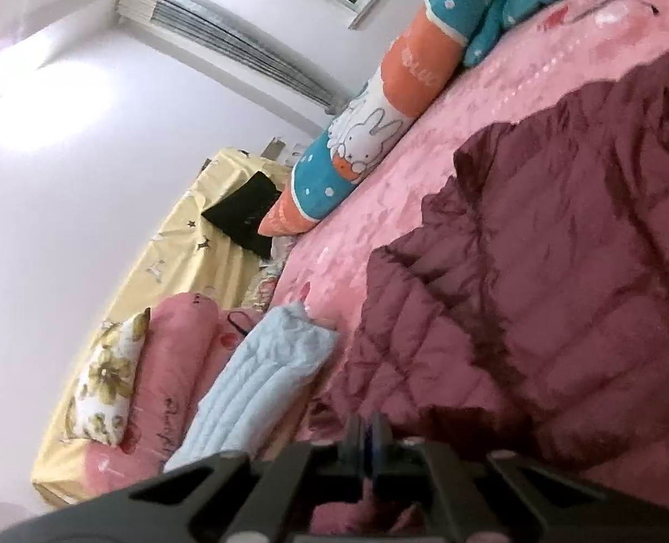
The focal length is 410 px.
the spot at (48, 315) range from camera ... 1.343 m
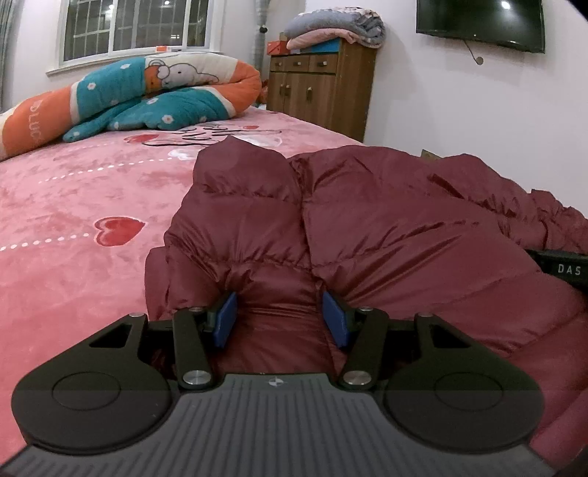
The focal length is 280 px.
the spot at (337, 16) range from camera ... 1.011 m
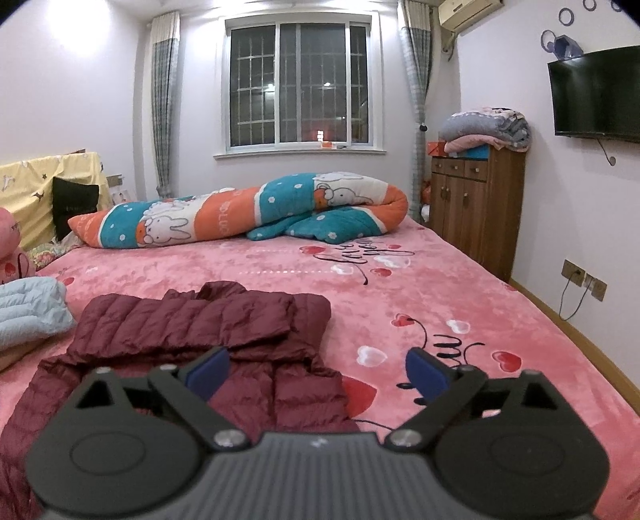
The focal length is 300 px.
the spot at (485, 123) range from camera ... 1.235 m
